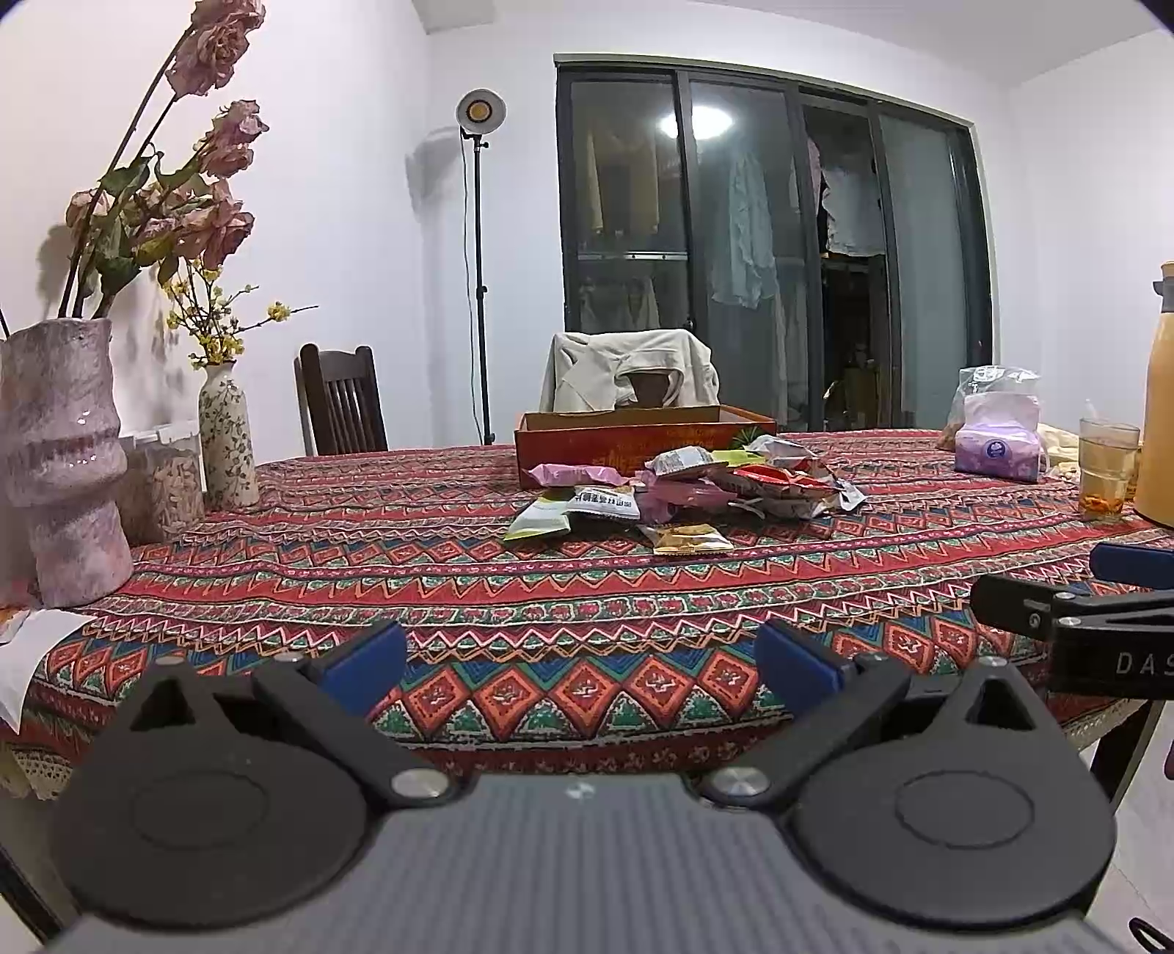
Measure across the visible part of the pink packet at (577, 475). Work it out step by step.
Actual size ~ 9.1 cm
Endpoints: (531, 475), (622, 475)
Apparent size = 622 - 531 = 91 px
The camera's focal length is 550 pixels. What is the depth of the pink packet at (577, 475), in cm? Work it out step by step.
Distance = focal length * actual size / apparent size = 550 * 9.1 / 91 = 55.0 cm
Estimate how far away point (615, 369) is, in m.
1.599
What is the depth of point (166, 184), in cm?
34.8
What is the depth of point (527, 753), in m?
0.224
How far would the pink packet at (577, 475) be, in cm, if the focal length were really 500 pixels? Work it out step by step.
Distance = focal length * actual size / apparent size = 500 * 9.1 / 91 = 50.0 cm
